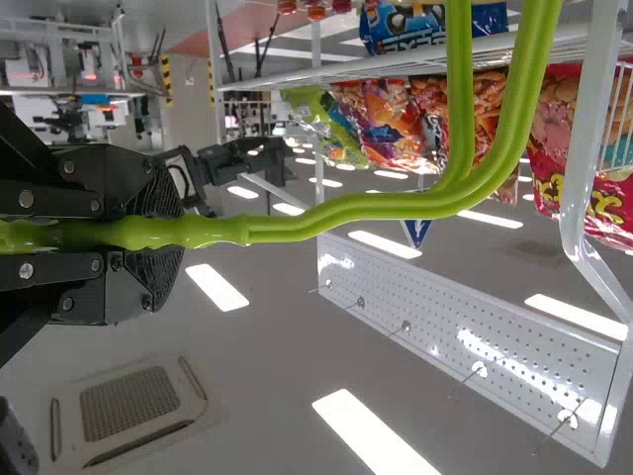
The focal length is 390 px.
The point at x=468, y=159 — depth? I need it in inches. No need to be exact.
6 inches
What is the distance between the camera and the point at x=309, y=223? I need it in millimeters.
146 millimeters
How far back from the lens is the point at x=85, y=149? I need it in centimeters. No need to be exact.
12 centimeters
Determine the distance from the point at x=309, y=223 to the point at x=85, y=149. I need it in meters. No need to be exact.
0.08 meters
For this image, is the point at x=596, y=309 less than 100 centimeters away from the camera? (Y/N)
N
